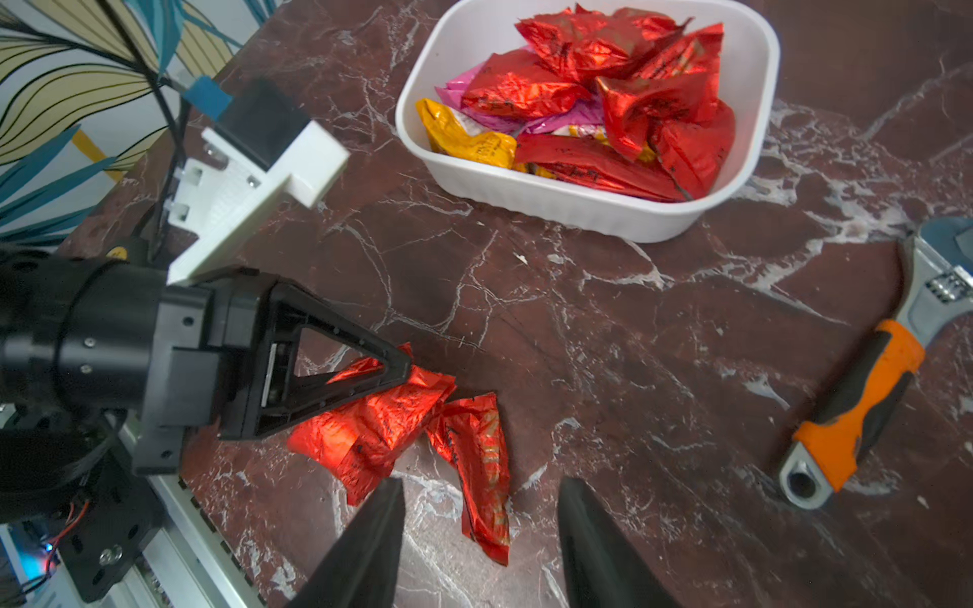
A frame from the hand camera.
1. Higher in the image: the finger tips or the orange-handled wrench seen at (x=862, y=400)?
the orange-handled wrench seen at (x=862, y=400)
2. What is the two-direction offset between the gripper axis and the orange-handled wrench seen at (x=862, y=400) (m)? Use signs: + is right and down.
(+0.219, +0.047)
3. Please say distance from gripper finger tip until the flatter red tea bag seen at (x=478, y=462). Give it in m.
0.128
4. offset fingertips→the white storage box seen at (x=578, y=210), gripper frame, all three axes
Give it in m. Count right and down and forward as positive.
(+0.068, -0.033, +0.177)
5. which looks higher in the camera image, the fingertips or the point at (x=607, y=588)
the fingertips
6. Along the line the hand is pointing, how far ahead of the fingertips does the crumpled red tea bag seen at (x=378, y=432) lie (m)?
0.076
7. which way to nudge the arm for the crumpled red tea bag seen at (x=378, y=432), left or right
left
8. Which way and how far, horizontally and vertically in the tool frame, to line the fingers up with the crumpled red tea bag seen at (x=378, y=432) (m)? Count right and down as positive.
(-0.056, +0.058)
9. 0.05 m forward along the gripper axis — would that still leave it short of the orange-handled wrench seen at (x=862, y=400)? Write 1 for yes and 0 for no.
1
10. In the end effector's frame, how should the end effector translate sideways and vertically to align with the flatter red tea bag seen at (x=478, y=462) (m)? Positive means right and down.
(-0.001, +0.094)
